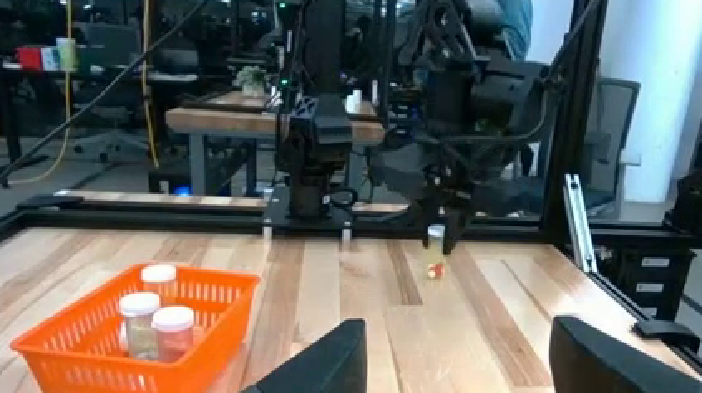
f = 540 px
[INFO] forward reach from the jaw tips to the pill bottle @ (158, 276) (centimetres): 29.0
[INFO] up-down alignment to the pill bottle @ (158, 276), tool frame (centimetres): 10.6 down
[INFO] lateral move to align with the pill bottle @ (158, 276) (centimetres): 21.3 left
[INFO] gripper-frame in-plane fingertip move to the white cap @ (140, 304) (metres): 0.204 left / 0.107 down
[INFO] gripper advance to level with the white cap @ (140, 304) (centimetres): 24.1
